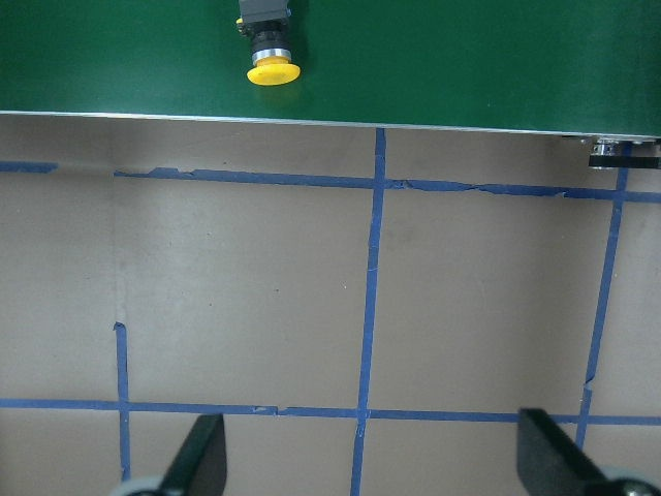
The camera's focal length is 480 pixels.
Tell which is farther away: the spot at pixel 91,235 or the spot at pixel 98,53.
Answer: the spot at pixel 91,235
Tell which is farther away: the spot at pixel 445,83 or the spot at pixel 334,188.
Answer: the spot at pixel 334,188
what depth is the spot at pixel 320,287 at
Answer: 476 millimetres
How far does the spot at pixel 312,197 lie from the point of view of this shot?
Answer: 459 millimetres
Compute the depth of the spot at pixel 241,337 in camera coordinates.
Answer: 482 millimetres
